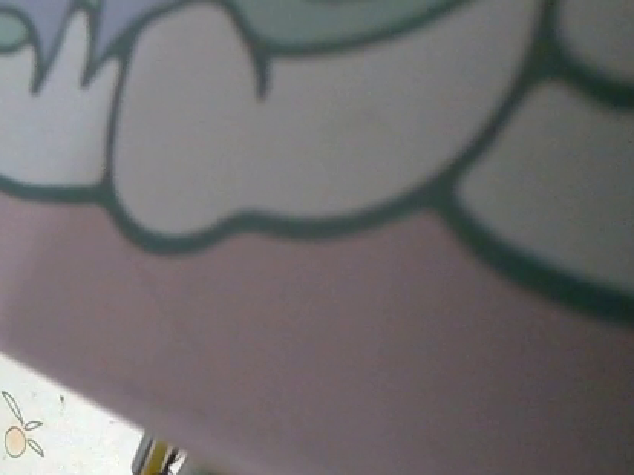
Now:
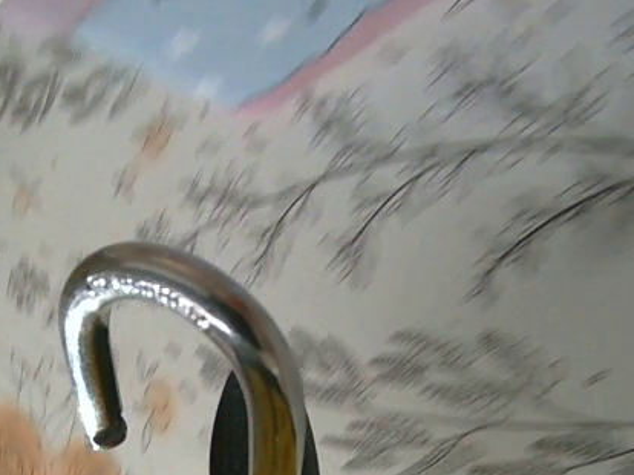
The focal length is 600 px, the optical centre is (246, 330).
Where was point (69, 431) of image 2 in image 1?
out of view
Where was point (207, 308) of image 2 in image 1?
moved
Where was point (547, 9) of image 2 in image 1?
out of view
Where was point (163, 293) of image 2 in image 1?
moved
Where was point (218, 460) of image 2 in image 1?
on the gripper
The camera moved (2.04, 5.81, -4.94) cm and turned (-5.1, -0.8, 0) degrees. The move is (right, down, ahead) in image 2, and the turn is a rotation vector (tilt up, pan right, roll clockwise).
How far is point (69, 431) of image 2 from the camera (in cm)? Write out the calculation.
Match in image 1: out of view, so can't triangulate
Estimated depth ≈ 19.2 cm
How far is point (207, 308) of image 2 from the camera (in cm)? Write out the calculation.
Match in image 1: it moved, so can't triangulate
Estimated depth ≈ 6.3 cm
